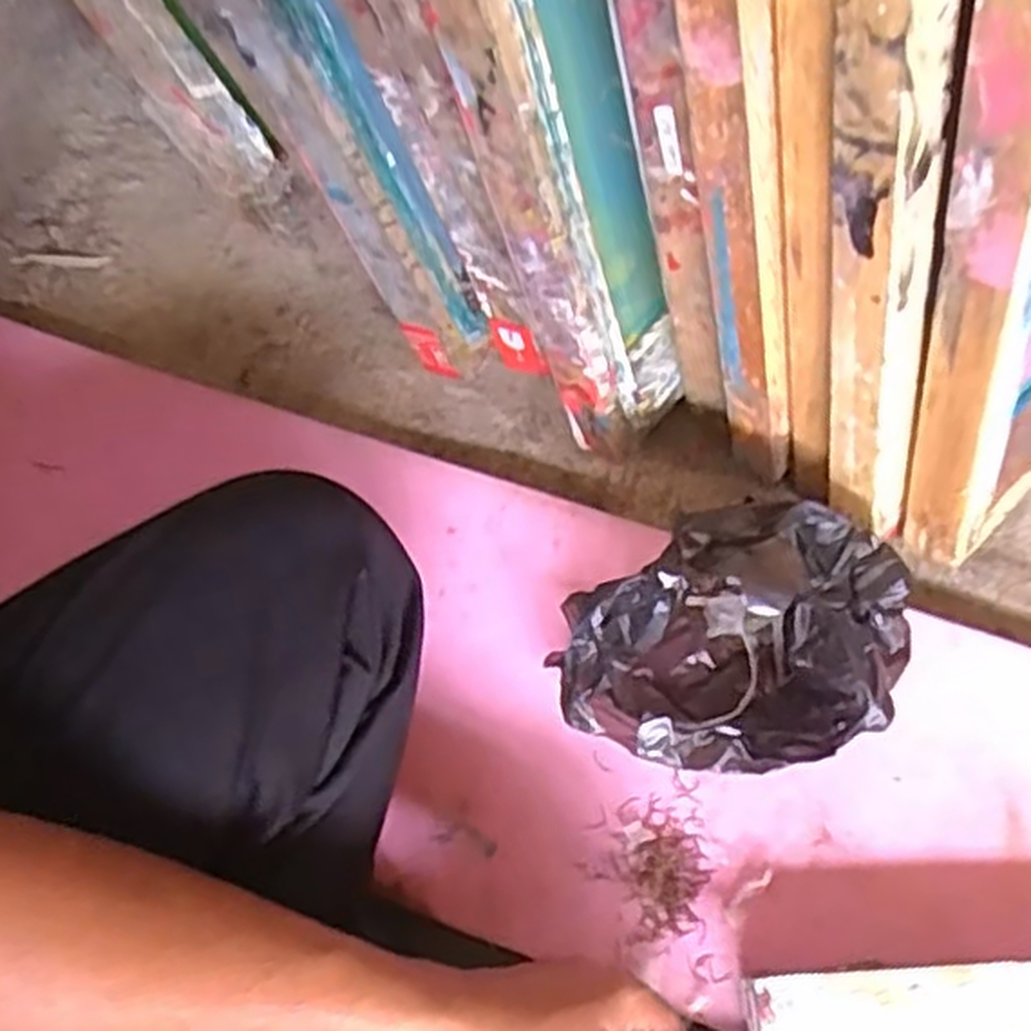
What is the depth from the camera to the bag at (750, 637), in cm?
57.8
